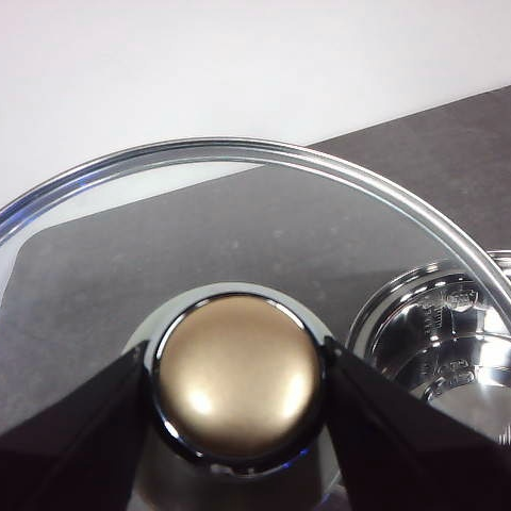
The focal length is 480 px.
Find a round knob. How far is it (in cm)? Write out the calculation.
Location: (240, 372)
Endpoints: (238, 295), (238, 458)
Span in the image = 458 - 295 = 163 px
Actual span ~ 3.5 cm
Distance from the camera = focal length * actual span / span in the image = 480 * 3.5 / 163 = 10.3 cm
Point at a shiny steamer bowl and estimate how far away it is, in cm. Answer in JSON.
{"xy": [428, 330], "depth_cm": 40.3}
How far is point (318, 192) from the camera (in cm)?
76.7
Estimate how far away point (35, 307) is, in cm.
73.2
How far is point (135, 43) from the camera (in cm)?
69.6
